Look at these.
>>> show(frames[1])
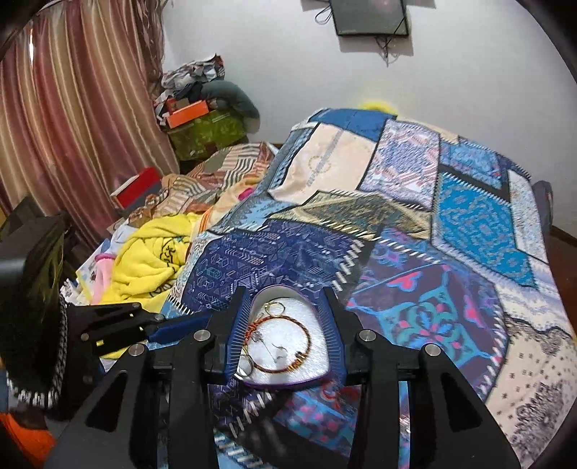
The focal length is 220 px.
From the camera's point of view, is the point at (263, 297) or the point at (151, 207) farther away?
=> The point at (151, 207)
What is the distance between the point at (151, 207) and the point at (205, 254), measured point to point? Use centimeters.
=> 62.9 centimetres
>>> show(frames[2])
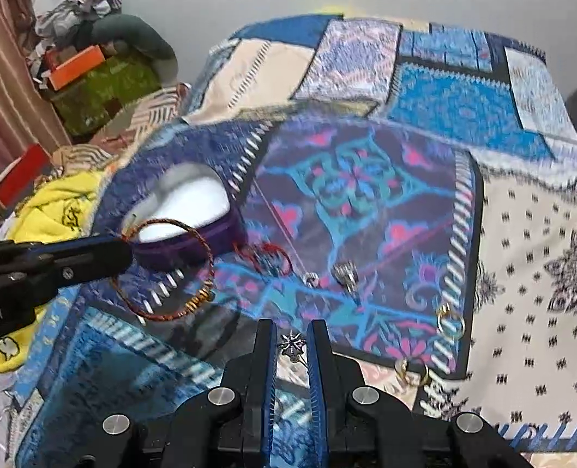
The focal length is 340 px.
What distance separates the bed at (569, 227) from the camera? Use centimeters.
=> 19.5 centimetres
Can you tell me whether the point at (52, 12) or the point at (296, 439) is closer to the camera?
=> The point at (296, 439)
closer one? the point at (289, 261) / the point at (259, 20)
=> The point at (289, 261)
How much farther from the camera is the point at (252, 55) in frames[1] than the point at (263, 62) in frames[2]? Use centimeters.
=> 52.5 centimetres
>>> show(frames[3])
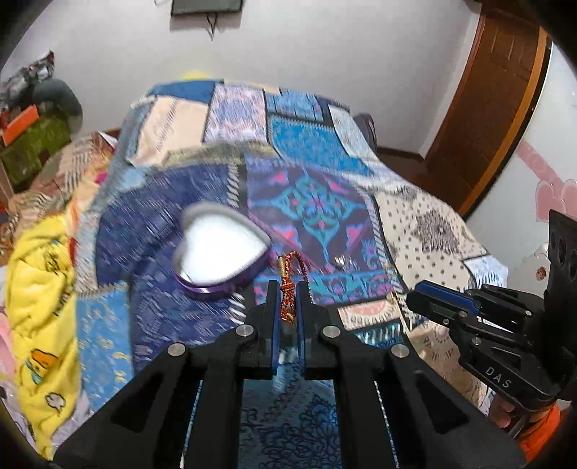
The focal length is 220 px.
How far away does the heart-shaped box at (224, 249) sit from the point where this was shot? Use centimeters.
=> 21.5 centimetres
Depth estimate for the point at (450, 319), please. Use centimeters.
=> 11.1 centimetres
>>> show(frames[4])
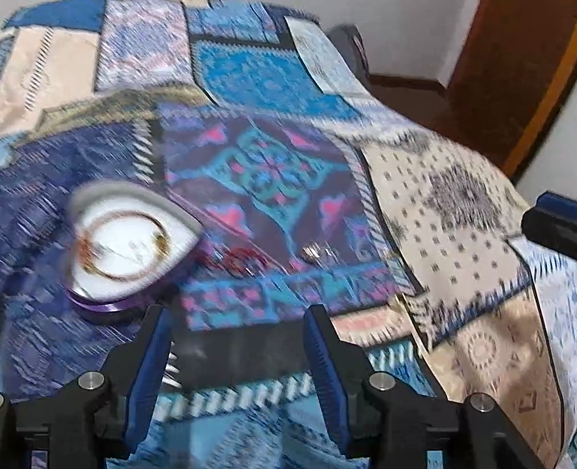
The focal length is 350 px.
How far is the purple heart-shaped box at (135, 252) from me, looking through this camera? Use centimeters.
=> 21.4 centimetres
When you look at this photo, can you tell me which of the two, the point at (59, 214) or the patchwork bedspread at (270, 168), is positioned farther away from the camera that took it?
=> The patchwork bedspread at (270, 168)
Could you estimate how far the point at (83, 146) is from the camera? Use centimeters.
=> 25.9 centimetres
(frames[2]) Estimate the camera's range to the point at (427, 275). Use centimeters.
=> 22.1 centimetres
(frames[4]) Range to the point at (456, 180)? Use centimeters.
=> 35.4 centimetres
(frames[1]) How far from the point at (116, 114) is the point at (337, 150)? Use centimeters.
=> 169.6 centimetres
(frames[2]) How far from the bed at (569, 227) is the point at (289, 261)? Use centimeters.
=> 22.6 centimetres
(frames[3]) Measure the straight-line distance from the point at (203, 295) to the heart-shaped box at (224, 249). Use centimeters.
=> 5.2 centimetres
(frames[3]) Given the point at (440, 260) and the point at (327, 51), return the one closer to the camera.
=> The point at (440, 260)
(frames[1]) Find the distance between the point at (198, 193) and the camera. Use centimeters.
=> 81.6 centimetres
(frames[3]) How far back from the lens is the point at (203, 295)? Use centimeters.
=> 19.1 centimetres
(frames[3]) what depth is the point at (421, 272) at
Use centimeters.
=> 26.6 centimetres
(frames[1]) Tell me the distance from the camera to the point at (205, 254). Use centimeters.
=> 30.6 centimetres
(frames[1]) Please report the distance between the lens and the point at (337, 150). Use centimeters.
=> 51.2 centimetres
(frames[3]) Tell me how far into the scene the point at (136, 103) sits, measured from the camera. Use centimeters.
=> 44.2 centimetres
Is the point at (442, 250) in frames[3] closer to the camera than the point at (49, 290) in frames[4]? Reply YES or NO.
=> NO
